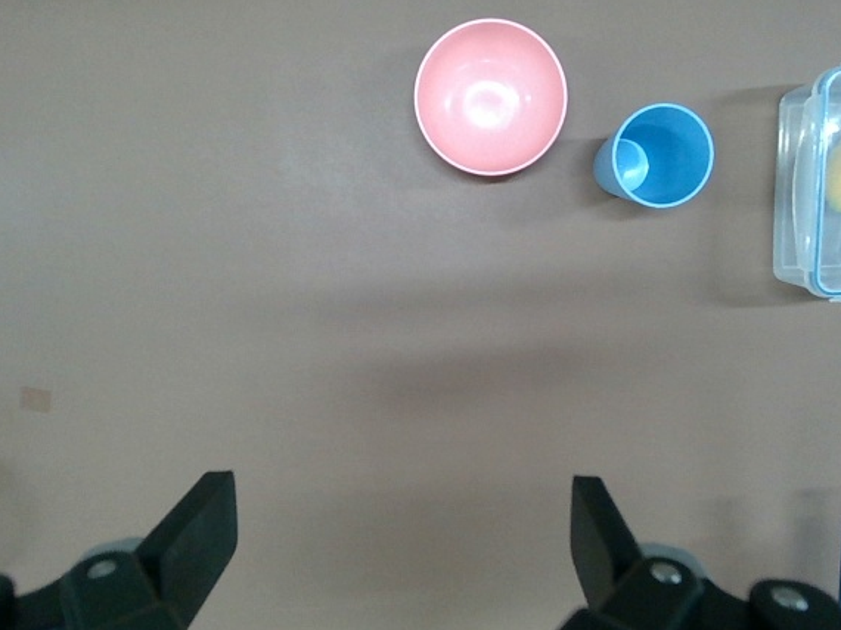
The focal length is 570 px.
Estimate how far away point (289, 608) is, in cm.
60.8
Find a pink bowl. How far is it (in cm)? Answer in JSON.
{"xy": [490, 95], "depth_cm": 54.0}
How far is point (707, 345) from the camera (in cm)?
58.6
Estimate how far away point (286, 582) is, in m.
0.604
